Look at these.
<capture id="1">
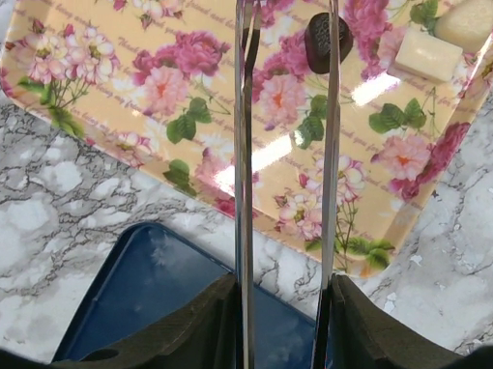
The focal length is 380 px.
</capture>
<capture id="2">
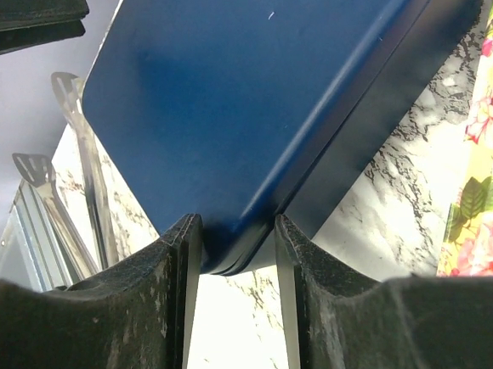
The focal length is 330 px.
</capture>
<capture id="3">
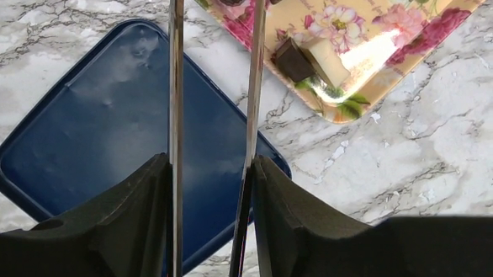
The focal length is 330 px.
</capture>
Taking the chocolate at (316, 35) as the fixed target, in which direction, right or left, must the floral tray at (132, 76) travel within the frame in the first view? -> right
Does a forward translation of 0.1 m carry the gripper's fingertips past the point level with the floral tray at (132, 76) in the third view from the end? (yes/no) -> no
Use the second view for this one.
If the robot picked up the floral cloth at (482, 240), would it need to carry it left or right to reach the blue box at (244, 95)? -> left
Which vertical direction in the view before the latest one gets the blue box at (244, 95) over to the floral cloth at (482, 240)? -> down
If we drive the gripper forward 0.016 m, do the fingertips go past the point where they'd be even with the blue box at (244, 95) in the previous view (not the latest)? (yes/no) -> no
